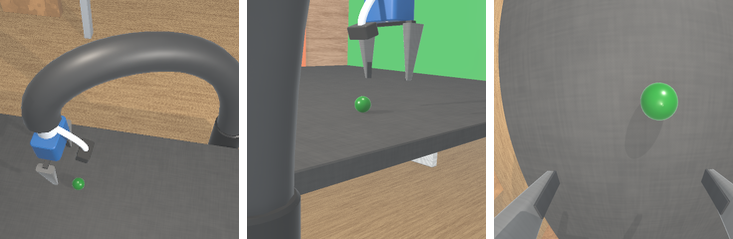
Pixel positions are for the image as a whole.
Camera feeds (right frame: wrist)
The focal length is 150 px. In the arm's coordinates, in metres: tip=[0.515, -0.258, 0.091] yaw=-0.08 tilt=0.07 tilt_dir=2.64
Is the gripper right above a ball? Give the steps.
Ball: at (659, 101)
Spot straight below the gripper: (633, 139)
Gap right in the picture ≈ 0.018 m
Gap up in the picture ≈ 0.045 m
Picture right, in the arm's axes = (cos(yaw), sin(yaw)) = (cos(-0.08), sin(-0.08)) = (0.997, -0.080)
Picture up, in the arm's axes = (-sin(yaw), cos(yaw)) = (0.080, 0.997)
Move = gap right × picture right + gap up × picture up = 0.018 × (0.997, -0.080) + 0.045 × (0.080, 0.997) = (0.022, 0.043) m
Target = tip + move = (0.515, -0.258) + (0.022, 0.043) = (0.537, -0.215) m
Length of the move = √(0.022² + 0.043²) = 0.048 m
Lined up (within 0.02 m)? 0.048 ≥ 0.02, so no
